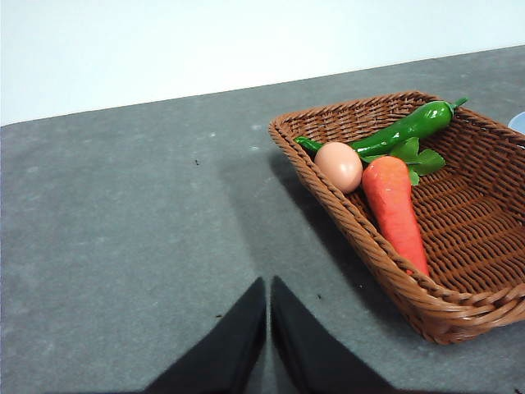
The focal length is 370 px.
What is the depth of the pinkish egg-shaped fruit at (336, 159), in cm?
37.0
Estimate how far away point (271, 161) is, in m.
0.47
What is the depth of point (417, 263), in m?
0.25
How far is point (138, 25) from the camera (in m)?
0.62
